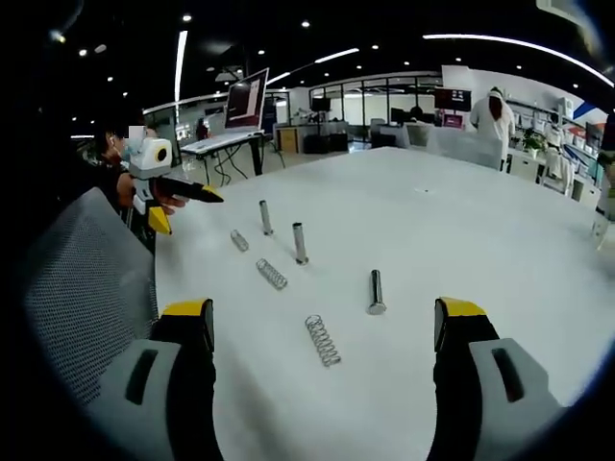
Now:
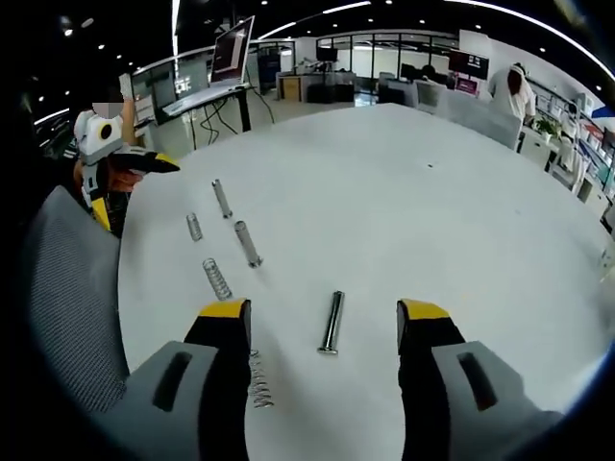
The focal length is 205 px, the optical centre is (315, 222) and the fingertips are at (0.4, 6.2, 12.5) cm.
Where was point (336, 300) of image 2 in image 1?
[374, 275]
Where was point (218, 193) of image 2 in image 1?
[264, 212]
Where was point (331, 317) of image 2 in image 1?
[374, 285]
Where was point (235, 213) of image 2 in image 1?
[275, 231]
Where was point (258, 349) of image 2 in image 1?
[320, 316]
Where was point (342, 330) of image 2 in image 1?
[384, 294]
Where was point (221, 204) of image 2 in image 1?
[264, 222]
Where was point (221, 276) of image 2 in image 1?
[275, 271]
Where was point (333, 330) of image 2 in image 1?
[378, 294]
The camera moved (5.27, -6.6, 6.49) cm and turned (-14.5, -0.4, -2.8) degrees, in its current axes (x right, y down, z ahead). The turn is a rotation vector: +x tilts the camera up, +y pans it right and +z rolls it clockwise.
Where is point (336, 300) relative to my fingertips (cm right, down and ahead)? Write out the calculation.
Match in image 1: (374, 275)
Lens distortion: small
Without the rotation = (374, 275) rotated by (14.5, 0.4, 2.8) degrees = (372, 225)
Disparity in y = 225 - 300 = -75 px
Pixels from centre = 225 - 222 = 3 px
Depth = (focal length * move down - pixels from centre * move ahead) / disparity = (205 * (-6.6) - 3 * 6.49) / (-75) = (-1353 - 19.47) / (-75) = -1372.47 / (-75) = 18.3 cm
Right of the camera ≈ 2.0 cm
Down from the camera ≈ 7.3 cm
Offset = (right, down, depth) - fingertips = (2.0, 7.3, 18.3) - (0.4, 6.2, 12.5) = (1.6, 1.1, 5.8) cm
Would closing now pinch that exact spot? no
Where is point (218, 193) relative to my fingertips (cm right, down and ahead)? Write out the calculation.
Match in image 1: (264, 212)
Lens distortion: too large to triangulate
Depth ≈ 25.5 cm
Right of the camera ≈ -13.3 cm
Down from the camera ≈ -4.0 cm
Offset = (right, down, depth) - fingertips = (-13.3, -4.0, 25.5) - (0.4, 6.2, 12.5) = (-13.7, -10.2, 13.0) cm
Would closing now pinch that exact spot? no
